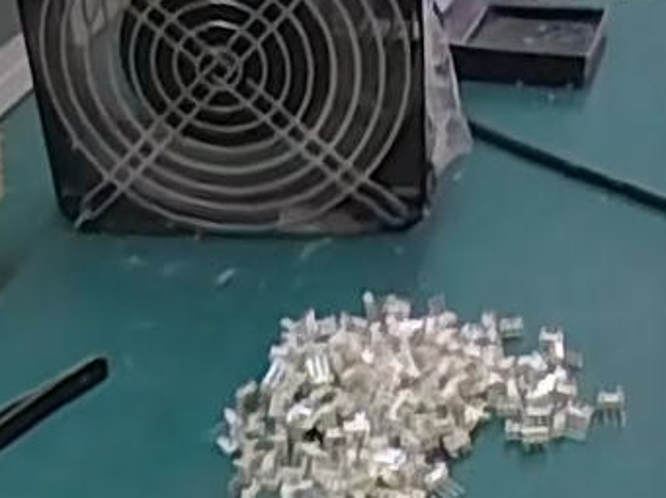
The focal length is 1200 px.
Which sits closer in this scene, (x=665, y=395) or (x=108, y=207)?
(x=665, y=395)

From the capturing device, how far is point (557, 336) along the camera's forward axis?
40.3 centimetres

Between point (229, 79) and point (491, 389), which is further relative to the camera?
point (229, 79)

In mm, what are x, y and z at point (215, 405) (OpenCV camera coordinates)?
(-38, 51, 394)

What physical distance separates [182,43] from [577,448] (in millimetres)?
197

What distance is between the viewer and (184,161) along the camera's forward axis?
461 mm

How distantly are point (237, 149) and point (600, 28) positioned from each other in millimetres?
250

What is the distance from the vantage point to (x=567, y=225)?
1.540 ft

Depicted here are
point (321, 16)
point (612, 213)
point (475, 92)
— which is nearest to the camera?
point (321, 16)

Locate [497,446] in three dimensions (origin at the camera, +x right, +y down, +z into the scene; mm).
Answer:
(49, 59, 366)

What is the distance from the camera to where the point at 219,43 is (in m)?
0.431

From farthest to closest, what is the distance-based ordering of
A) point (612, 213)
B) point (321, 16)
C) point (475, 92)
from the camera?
point (475, 92), point (612, 213), point (321, 16)

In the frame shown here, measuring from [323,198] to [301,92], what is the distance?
0.046 m

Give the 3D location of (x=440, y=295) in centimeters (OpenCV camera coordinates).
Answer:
(3.8, 1.6, 42.6)

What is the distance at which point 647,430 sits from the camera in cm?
37.5

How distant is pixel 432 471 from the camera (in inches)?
13.94

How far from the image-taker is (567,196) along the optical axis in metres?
0.489

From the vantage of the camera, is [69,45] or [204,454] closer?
[204,454]

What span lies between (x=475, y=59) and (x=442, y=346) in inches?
8.78

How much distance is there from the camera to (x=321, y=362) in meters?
0.389

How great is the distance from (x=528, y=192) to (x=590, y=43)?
15.6 centimetres

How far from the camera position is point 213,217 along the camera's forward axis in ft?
1.560

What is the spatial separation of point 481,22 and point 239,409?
1.013 ft
